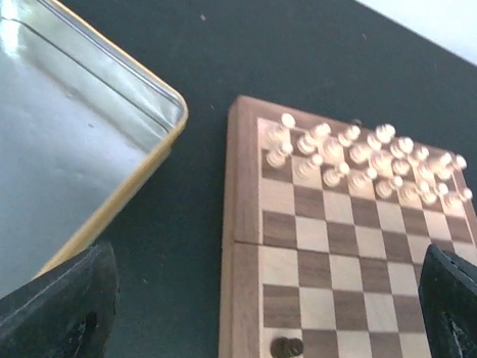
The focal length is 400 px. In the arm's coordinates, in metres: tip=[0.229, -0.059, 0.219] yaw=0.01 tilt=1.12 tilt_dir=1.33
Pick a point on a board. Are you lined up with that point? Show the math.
Board: at (322, 260)
Going straight down, the gripper lands at: (117, 355)
Gap right in the picture ≈ 0.143 m
Gap up in the picture ≈ 0.076 m
Picture right, in the arm's axes = (cos(yaw), sin(yaw)) = (cos(0.01), sin(0.01)) = (1.000, 0.010)
Picture up, in the arm's axes = (-sin(yaw), cos(yaw)) = (-0.010, 1.000)
Move = gap right · picture right + gap up · picture up = 0.143 · (1.000, 0.010) + 0.076 · (-0.010, 1.000) = (0.142, 0.077) m
Goal = tip + move = (0.229, -0.059) + (0.142, 0.077) = (0.371, 0.018) m
Length of the move = √(0.142² + 0.077²) = 0.162 m
Lined up (within 0.02 m)? 0.162 ≥ 0.02, so no
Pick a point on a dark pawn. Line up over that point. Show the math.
Dark pawn: at (285, 349)
Going straight down, the gripper lands at: (117, 355)
Gap right in the picture ≈ 0.100 m
Gap up in the picture ≈ 0.006 m
Picture right, in the arm's axes = (cos(yaw), sin(yaw)) = (cos(0.01), sin(0.01)) = (1.000, 0.010)
Picture up, in the arm's axes = (-sin(yaw), cos(yaw)) = (-0.010, 1.000)
Move = gap right · picture right + gap up · picture up = 0.100 · (1.000, 0.010) + 0.006 · (-0.010, 1.000) = (0.100, 0.007) m
Goal = tip + move = (0.229, -0.059) + (0.100, 0.007) = (0.329, -0.052) m
Length of the move = √(0.100² + 0.007²) = 0.100 m
Lined up already (within 0.02 m)? 0.100 ≥ 0.02, so no
